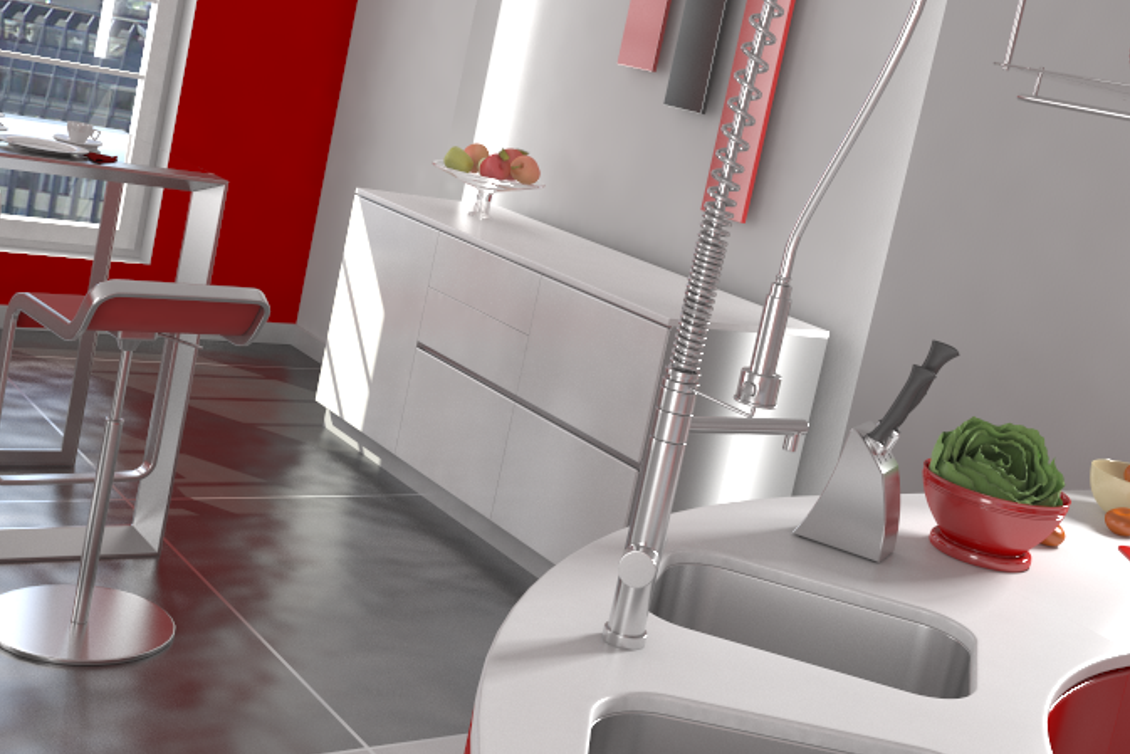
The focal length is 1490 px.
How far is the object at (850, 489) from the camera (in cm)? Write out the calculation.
Endpoints: (889, 449), (836, 549)
Physical size ≈ 16.6 cm
Size in pixels = √((889 - 836)² + (549 - 449)²) = 113 px
Distance from the camera = focal length · physical size / size in pixels = 1490 · 16.6 / 113 = 218.9 cm
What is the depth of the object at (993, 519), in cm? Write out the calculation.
Endpoints: (922, 481), (1067, 513)
Physical size ≈ 22.9 cm
Size in pixels = √((1067 - 922)² + (513 - 481)²) = 148 px
Distance from the camera = focal length · physical size / size in pixels = 1490 · 22.9 / 148 = 230.5 cm
